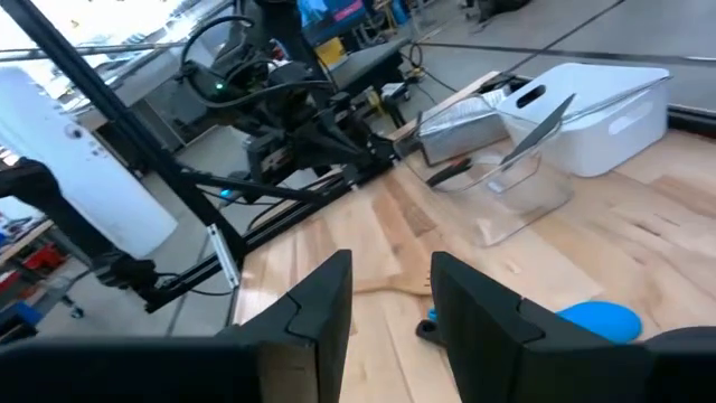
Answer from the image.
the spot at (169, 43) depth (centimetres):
428.1
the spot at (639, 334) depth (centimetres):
30.8
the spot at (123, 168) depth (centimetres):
365.9
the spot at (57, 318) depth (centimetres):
412.9
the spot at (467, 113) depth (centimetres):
67.6
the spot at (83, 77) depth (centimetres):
63.8
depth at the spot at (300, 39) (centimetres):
69.6
